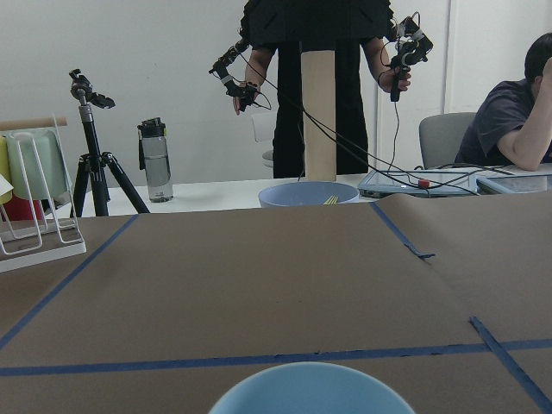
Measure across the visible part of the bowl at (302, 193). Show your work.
Actual span ≈ 19.7 cm
Edges: (258, 195), (358, 190)
Apparent span = √((358 - 258)² + (195 - 190)²) = 100 px
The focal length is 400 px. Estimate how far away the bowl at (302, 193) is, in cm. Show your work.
Depth = focal length · actual span / apparent span = 400 · 19.7 / 100 = 78.8 cm
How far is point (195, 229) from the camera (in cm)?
59.8
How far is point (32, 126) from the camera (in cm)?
51.5
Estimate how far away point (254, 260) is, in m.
0.48
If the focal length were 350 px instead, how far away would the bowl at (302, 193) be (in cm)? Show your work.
Depth = focal length · actual span / apparent span = 350 · 19.7 / 100 = 69.0 cm
